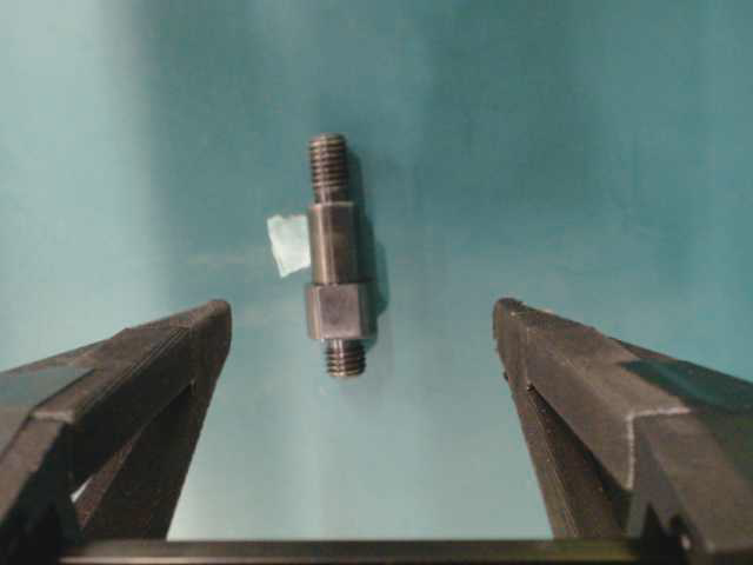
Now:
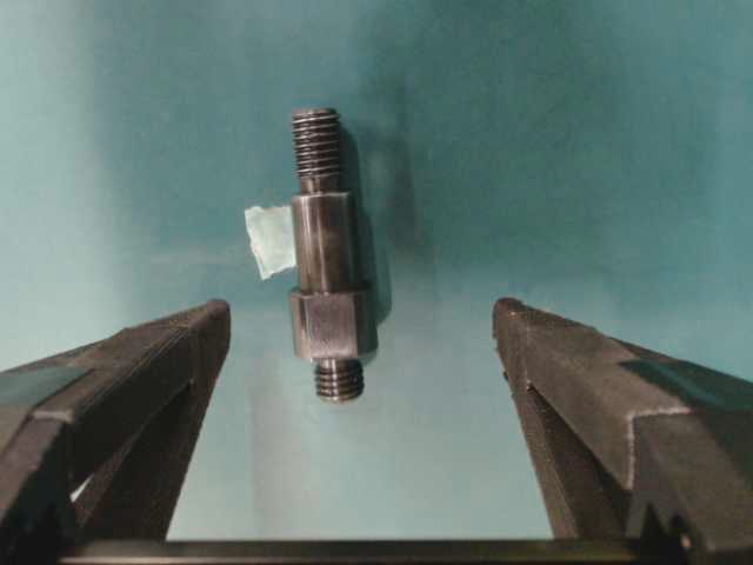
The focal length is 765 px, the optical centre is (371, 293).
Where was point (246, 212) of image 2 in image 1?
[269, 221]
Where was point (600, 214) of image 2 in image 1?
[561, 222]
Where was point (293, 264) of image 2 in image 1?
[308, 263]
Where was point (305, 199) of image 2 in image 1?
[318, 207]
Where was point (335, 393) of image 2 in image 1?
[342, 369]
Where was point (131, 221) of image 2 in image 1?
[173, 227]
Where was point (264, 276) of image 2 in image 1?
[282, 274]
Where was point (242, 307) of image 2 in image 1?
[263, 299]
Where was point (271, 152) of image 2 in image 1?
[290, 170]
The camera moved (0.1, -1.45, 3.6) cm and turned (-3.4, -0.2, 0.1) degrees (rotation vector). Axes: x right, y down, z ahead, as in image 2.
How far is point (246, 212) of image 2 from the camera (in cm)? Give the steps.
Match in image 1: (269, 221)
Lens distortion: small
Corrected for the turn = (269, 221) rotated by (3.4, 0.2, -0.1) degrees = (271, 175)
Disparity in y = 175 - 212 = -37 px
Pixels from centre = 175 - 293 = -118 px
Depth = (focal length * move down - pixels from centre * move ahead) / disparity = (765 * (-1.45) - (-118) * 3.6) / (-37) = (-1109.25 - (-424.8)) / (-37) = -684.45 / (-37) = 18.5 cm
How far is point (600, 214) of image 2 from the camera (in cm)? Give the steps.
Match in image 1: (561, 222)
Lens distortion: small
Corrected for the turn = (561, 222) rotated by (3.4, 0.2, -0.1) degrees = (565, 175)
Disparity in y = 175 - 214 = -39 px
Pixels from centre = 175 - 293 = -118 px
Depth = (focal length * move down - pixels from centre * move ahead) / disparity = (765 * (-1.45) - (-118) * 3.6) / (-39) = (-1109.25 - (-424.8)) / (-39) = -684.45 / (-39) = 17.6 cm
